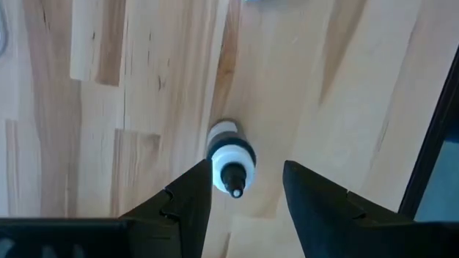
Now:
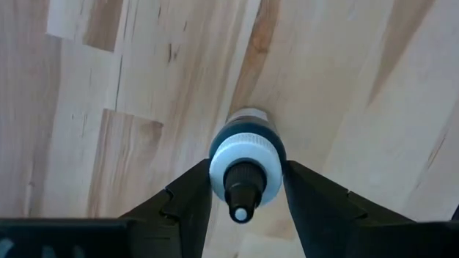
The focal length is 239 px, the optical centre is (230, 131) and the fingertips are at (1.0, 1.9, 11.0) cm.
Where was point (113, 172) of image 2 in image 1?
[126, 176]
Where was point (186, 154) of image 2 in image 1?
[180, 158]
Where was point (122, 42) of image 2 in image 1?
[124, 79]
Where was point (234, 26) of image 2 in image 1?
[205, 58]
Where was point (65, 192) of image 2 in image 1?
[93, 194]
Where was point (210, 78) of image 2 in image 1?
[191, 98]
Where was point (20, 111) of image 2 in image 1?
[55, 135]
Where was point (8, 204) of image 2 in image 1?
[52, 205]
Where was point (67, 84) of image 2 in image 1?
[87, 113]
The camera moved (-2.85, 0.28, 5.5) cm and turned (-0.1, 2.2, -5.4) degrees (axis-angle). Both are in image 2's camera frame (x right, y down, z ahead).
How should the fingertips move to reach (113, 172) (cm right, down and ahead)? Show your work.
Same point in image 1: (126, 176)
Lens distortion: small
With the camera's turn undone = (126, 176) rotated by (0.1, -2.2, 5.4) degrees = (111, 166)
Parallax in y = 166 - 172 = -6 px, too small to triangulate
Depth ~ 18.2 cm
Right of the camera = (x - centre x) * depth / focal length = (113 - 230) * 18.2 / 239 = -8.9 cm
Down from the camera = (y - centre y) * depth / focal length = (172 - 131) * 18.2 / 239 = 3.1 cm
From the fingertips = (right, down, depth) - fingertips = (-8.9, 3.1, 18.2) - (1.0, 1.9, 11.0) = (-9.9, 1.2, 7.2) cm
Between the fingers? no
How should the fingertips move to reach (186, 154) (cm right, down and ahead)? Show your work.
Same point in image 1: (180, 158)
Lens distortion: small
With the camera's turn undone = (180, 158) rotated by (0.1, -2.2, 5.4) degrees = (168, 153)
Parallax in x = 168 - 186 = -18 px
Pixels from centre = 168 - 230 = -62 px
Depth = (focal length * move right - pixels from centre * move ahead) / parallax = (239 * (-2.85) - (-62) * 5.5) / (-18) = (-681.15 - (-341)) / (-18) = -340.15 / (-18) = 18.9 cm
Right of the camera = (x - centre x) * depth / focal length = (186 - 230) * 18.9 / 239 = -3.5 cm
Down from the camera = (y - centre y) * depth / focal length = (154 - 131) * 18.9 / 239 = 1.8 cm
From the fingertips = (right, down, depth) - fingertips = (-3.5, 1.8, 18.9) - (1.0, 1.9, 11.0) = (-4.5, -0.1, 7.9) cm
Between the fingers? no
